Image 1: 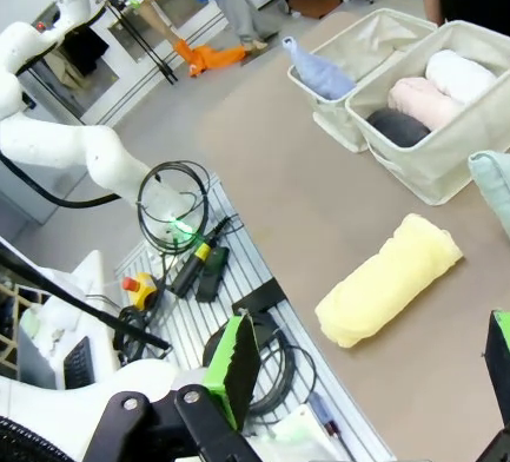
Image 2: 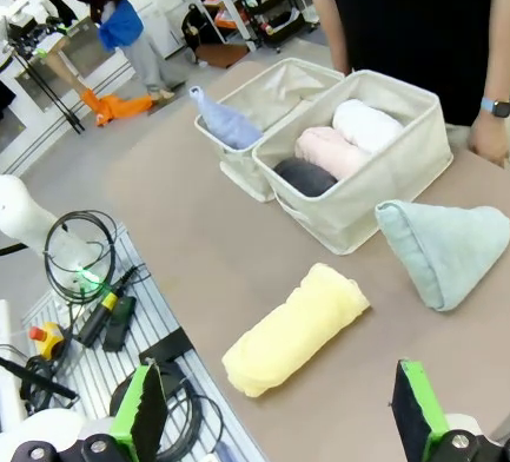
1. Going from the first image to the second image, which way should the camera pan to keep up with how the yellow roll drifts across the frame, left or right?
left
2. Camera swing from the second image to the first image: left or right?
left
